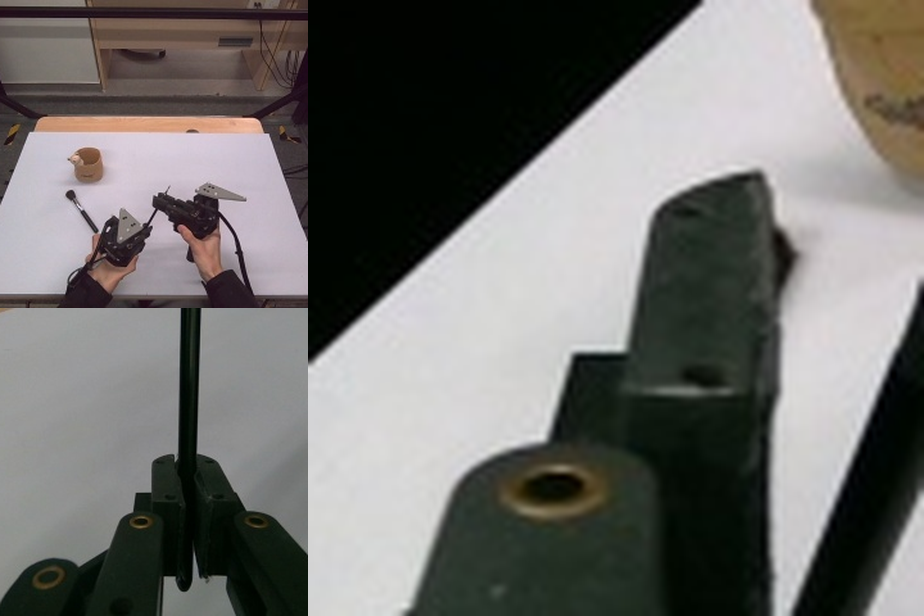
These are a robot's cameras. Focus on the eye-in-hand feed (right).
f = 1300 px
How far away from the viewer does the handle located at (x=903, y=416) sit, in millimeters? roughly 90mm
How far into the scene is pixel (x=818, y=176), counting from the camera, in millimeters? roughly 418mm
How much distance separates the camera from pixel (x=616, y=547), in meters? roughly 0.069m
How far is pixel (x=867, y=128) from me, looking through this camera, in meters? roughly 0.373m
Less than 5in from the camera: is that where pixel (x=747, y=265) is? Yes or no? yes
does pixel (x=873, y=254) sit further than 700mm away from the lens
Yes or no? no
